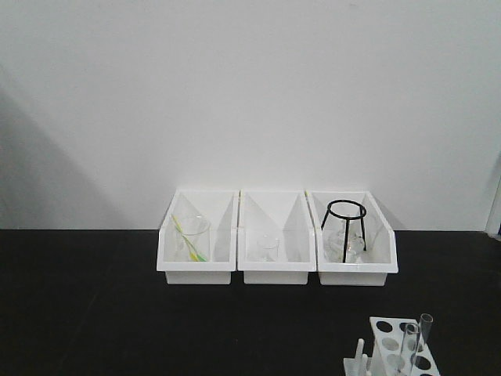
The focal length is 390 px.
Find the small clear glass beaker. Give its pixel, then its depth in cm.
(267, 244), 90.5 cm
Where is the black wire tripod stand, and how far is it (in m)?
(328, 211), 0.929 m
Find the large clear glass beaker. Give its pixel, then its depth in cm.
(192, 233), 95.0 cm
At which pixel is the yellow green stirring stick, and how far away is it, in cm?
(194, 254), 86.4 cm
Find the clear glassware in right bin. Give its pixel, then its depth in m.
(344, 243), 0.856 m
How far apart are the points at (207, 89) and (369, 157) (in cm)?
40.2
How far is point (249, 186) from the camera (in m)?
0.936
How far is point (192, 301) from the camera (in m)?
0.745
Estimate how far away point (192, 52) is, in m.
0.810
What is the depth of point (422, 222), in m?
0.983
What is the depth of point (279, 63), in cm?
81.6
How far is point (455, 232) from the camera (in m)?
0.974
